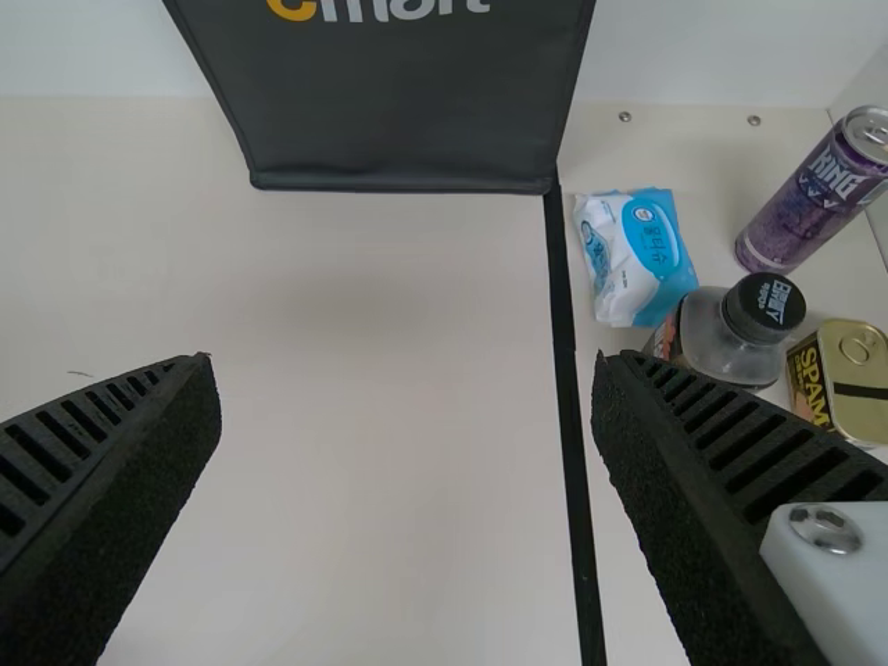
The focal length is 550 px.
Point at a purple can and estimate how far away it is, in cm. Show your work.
Position in the image: (819, 194)
Endpoints: (795, 171), (851, 220)
Span in pixels = sqrt((851 - 795)^2 + (220 - 171)^2) = 74 px
Physical span: about 5.6 cm
Depth = focal length * physical span / span in pixels = 550 * 5.6 / 74 = 41.6 cm
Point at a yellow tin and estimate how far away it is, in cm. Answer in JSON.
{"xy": [840, 382], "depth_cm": 41.5}
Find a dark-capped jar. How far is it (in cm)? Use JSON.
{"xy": [727, 333], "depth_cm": 33.5}
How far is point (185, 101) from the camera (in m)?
0.582
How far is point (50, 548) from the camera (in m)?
0.063
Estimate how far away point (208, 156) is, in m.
0.552
